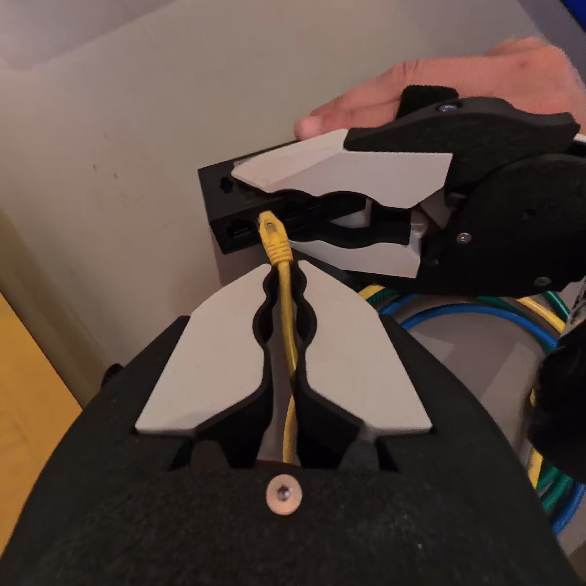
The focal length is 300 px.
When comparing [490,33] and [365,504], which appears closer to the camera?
[365,504]

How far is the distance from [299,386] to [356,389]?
0.54 inches

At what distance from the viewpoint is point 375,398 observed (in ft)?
0.228

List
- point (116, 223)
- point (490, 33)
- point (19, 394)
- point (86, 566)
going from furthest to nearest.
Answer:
point (490, 33), point (116, 223), point (19, 394), point (86, 566)

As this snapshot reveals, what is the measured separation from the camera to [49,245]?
0.187 meters

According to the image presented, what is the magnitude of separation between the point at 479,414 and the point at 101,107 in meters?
0.265

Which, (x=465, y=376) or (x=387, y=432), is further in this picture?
(x=465, y=376)

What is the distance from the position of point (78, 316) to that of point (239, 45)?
0.218 m

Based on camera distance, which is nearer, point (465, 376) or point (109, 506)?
point (109, 506)

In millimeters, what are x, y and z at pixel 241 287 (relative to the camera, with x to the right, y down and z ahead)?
(-19, -2, 107)

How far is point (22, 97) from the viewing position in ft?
0.636

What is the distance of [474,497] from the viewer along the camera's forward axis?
0.175ft

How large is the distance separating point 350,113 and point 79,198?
0.177 meters

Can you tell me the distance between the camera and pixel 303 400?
0.071 m

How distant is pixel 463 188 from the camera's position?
120mm

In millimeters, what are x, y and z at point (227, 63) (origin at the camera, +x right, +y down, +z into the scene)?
(-47, -164, 208)

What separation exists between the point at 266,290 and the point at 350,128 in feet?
0.285

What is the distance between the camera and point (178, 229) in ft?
0.640

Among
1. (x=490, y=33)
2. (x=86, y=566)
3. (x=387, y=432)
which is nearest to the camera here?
(x=86, y=566)

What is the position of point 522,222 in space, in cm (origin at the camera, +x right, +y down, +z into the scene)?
(8.9, -2.8, 11.6)

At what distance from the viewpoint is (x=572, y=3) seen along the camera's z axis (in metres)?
0.230

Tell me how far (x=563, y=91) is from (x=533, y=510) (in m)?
0.151

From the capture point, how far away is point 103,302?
0.613 ft
